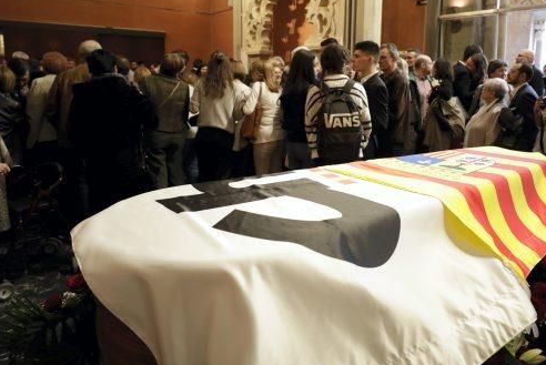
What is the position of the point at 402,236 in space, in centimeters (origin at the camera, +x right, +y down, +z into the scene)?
(33, 13, 106)

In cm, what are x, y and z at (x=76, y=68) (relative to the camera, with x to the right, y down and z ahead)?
(-155, -92, 345)

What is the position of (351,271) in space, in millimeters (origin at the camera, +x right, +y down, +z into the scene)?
(165, 181, 891)

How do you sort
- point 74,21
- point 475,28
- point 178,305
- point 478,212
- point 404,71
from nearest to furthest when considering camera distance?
point 178,305 → point 478,212 → point 404,71 → point 475,28 → point 74,21

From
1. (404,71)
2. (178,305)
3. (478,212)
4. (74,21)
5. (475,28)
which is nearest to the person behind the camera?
(178,305)

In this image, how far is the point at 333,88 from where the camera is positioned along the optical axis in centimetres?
265

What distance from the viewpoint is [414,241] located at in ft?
3.56

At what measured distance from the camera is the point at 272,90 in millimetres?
3711

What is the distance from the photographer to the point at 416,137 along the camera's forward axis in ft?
12.6

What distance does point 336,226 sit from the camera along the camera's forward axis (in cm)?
100

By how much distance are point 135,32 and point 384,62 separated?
27.6 feet

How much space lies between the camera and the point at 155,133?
12.4 ft

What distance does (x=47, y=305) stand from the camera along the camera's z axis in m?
1.30

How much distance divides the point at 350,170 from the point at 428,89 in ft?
9.62

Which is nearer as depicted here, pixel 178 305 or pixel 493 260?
pixel 178 305

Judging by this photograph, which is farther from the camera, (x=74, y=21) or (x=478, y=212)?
(x=74, y=21)

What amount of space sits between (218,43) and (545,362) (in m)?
11.0

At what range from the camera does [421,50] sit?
21.3 ft

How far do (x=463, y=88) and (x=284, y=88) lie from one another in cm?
191

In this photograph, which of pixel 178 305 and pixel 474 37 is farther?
pixel 474 37

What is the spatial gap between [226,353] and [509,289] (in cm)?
82

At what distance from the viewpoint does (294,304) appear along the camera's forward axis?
32.3 inches

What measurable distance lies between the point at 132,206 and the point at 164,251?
0.29m
